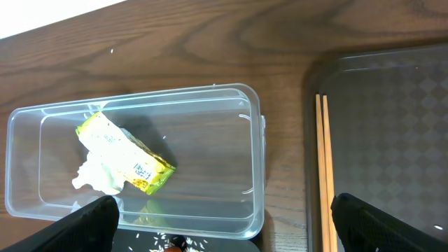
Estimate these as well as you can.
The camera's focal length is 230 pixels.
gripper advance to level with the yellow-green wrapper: 17.5 cm
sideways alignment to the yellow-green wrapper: 12.4 cm to the left
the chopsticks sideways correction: 11.1 cm to the right
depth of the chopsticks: 25.6 cm
